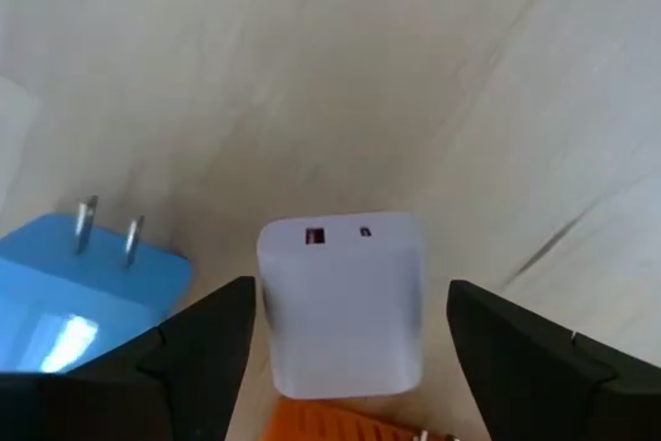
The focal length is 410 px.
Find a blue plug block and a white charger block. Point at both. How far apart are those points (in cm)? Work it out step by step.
Blue plug block: at (76, 296), depth ~ 9.7 cm
White charger block: at (340, 303), depth ~ 9.8 cm
Difference across the image ~ 6.3 cm
Depth difference = 9.8 - 9.7 = 0.1 cm
Total distance = sqrt(difference across the image**2 + depth difference**2) = sqrt(6.3**2 + 0.1**2) = 6.3 cm
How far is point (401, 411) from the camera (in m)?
0.147
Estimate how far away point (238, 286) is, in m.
0.099
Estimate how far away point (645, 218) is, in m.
0.120
